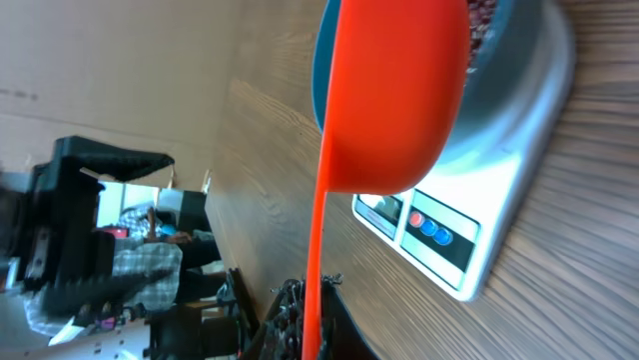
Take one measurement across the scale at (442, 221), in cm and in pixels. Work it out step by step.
Real size ≈ 16.8 cm
Edge pixels: (404, 257), (571, 83)
Size in pixels = √((571 − 404)² + (257 − 83)²) = 241 px
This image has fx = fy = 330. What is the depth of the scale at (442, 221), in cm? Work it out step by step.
Depth = focal length × real size ÷ size in pixels = 330 × 16.8 ÷ 241 = 23.0 cm
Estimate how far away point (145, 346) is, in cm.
46.3
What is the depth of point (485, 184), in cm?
21.4
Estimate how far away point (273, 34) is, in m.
0.672
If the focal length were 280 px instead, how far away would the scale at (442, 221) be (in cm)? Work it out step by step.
Depth = focal length × real size ÷ size in pixels = 280 × 16.8 ÷ 241 = 19.5 cm
